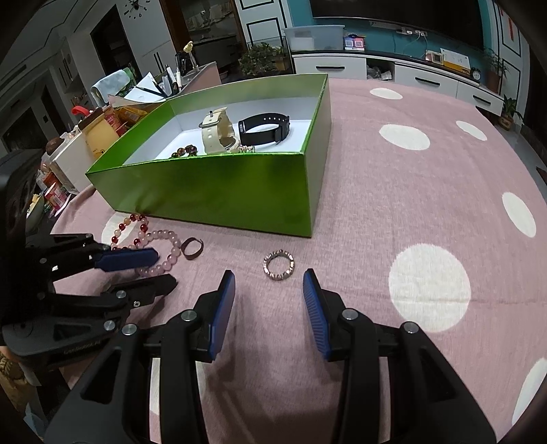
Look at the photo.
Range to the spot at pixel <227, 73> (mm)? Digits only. 2941
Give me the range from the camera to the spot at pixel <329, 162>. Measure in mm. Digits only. 212
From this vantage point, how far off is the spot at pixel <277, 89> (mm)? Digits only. 254
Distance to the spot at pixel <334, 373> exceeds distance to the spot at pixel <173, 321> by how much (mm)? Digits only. 23
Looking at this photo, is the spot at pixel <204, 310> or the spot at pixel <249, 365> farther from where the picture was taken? spot at pixel <249, 365>
